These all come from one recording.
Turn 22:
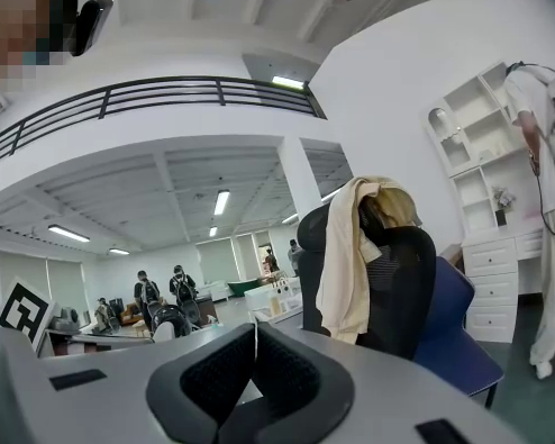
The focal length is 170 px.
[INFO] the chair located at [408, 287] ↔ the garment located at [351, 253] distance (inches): 6
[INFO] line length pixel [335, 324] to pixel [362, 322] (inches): 3
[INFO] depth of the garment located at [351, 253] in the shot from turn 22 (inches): 15
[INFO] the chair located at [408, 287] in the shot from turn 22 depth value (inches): 12
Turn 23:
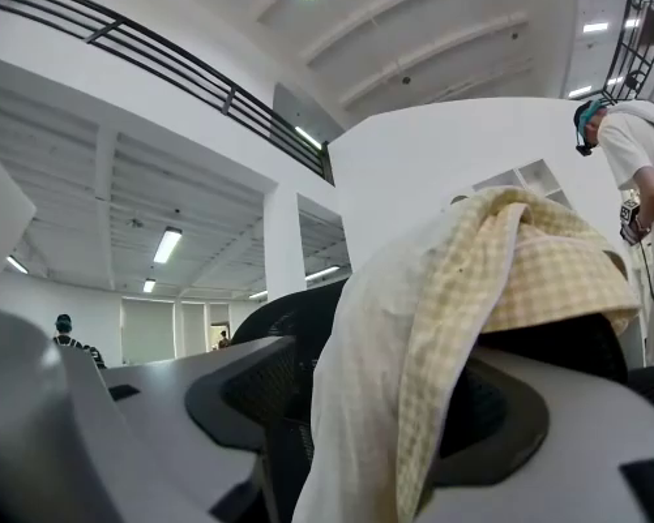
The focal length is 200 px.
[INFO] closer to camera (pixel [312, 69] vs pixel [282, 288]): pixel [282, 288]
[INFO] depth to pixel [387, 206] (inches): 79
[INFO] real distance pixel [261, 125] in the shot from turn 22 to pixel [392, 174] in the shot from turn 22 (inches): 64
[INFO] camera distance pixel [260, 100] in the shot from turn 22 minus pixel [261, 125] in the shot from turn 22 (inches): 16
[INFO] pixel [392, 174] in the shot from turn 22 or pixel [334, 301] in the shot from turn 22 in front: pixel [334, 301] in the shot from turn 22
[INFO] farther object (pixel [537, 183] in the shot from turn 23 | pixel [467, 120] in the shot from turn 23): pixel [467, 120] in the shot from turn 23
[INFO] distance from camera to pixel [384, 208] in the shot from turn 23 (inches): 80
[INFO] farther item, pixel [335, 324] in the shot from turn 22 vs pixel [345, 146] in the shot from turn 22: pixel [345, 146] in the shot from turn 22
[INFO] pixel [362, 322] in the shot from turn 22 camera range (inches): 14
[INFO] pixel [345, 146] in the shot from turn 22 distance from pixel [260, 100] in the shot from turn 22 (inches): 56
